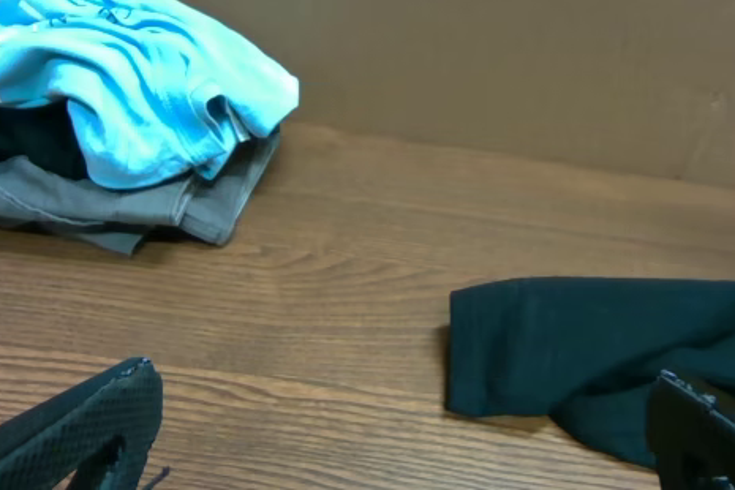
Lateral shift needed to align the end effector with the black fabric near column 566, row 342? Round it. Say it as you would aloud.
Answer:
ten centimetres right
What is the depth value of the black fabric near column 566, row 342? Round it. Say it as you would aloud.
Answer:
thirty-one centimetres
